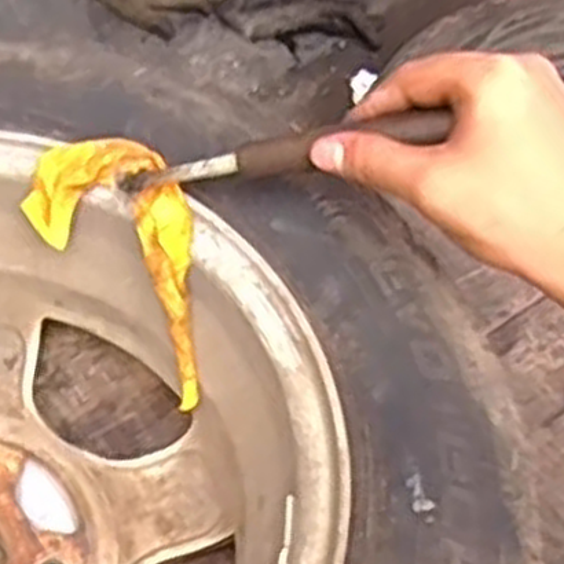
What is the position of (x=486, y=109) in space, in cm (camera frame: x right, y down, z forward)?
(7.9, -6.7, 41.2)

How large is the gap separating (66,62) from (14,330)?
15.4cm

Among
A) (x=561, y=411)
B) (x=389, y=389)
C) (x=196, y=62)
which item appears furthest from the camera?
(x=196, y=62)

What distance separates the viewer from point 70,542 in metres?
0.527

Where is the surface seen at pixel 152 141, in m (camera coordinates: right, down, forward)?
(-0.066, -0.071, 0.532)

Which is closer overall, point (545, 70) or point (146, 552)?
point (545, 70)

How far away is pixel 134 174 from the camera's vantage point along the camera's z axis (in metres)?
0.511

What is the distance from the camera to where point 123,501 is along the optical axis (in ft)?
1.815

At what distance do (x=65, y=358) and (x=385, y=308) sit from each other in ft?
0.789

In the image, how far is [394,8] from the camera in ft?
4.399

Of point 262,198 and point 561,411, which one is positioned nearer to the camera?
point 262,198

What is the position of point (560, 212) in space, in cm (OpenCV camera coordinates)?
(10.8, -2.7, 40.9)

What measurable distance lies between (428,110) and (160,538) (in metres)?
0.261

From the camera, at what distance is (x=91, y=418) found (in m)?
0.613

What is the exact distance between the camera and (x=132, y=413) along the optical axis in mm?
617

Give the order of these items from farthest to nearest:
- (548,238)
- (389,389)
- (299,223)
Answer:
(299,223) > (389,389) > (548,238)

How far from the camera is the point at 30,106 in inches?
21.13

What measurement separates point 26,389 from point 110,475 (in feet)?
0.241

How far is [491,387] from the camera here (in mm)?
472

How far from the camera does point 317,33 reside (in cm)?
126.8

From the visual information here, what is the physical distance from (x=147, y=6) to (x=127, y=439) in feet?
2.521

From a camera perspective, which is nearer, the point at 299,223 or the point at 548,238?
the point at 548,238

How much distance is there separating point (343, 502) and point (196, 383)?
0.412ft
